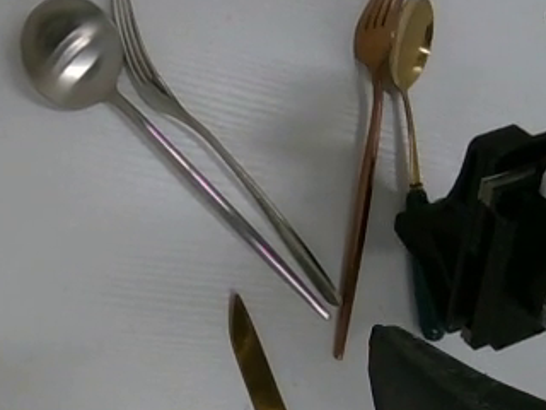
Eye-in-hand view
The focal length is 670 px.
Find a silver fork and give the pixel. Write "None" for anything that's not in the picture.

(214, 147)

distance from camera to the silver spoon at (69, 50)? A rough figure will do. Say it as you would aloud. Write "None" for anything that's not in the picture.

three hundred millimetres

